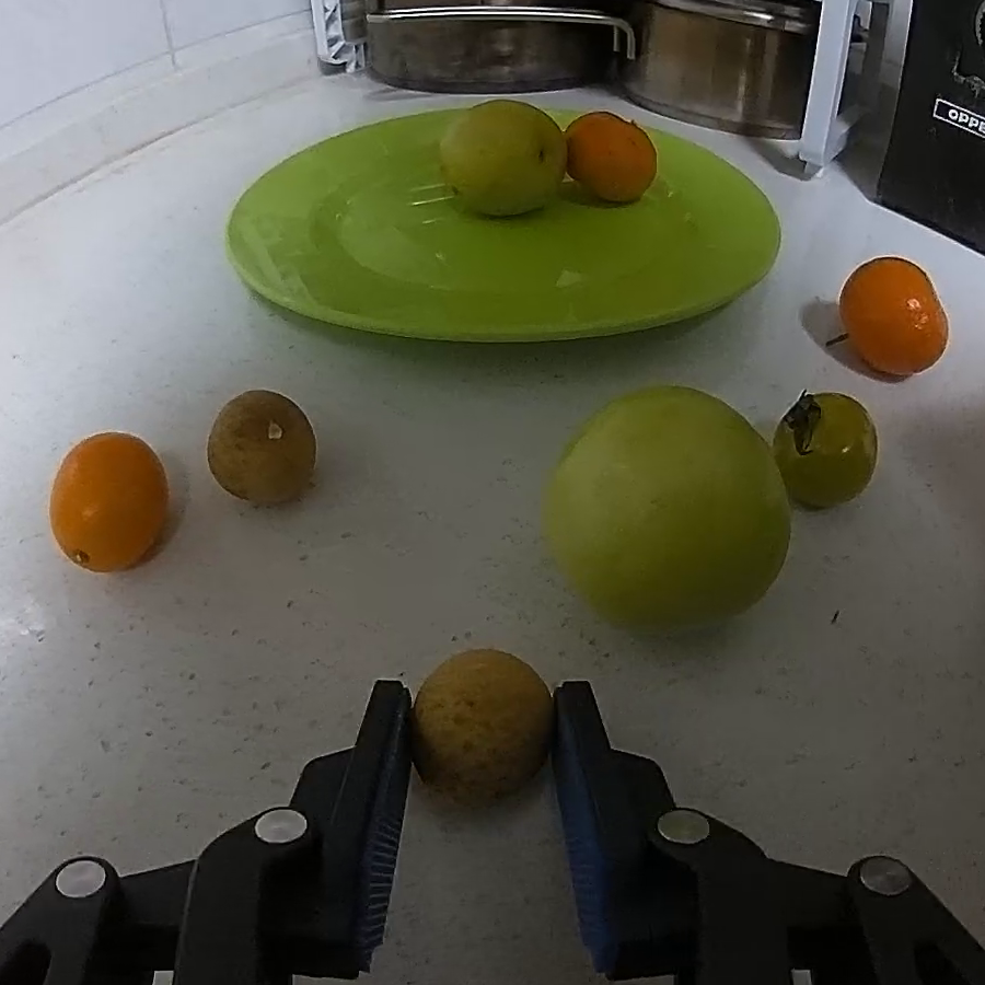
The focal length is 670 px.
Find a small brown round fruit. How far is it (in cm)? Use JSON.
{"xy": [479, 722], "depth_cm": 10.7}
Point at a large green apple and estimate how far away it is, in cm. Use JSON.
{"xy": [664, 507], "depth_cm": 11.3}
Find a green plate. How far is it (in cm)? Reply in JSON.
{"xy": [380, 279], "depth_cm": 21.9}
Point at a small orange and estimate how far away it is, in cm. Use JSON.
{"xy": [611, 157], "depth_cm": 23.7}
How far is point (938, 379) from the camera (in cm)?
19.7
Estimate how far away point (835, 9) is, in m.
0.217
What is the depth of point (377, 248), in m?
0.240
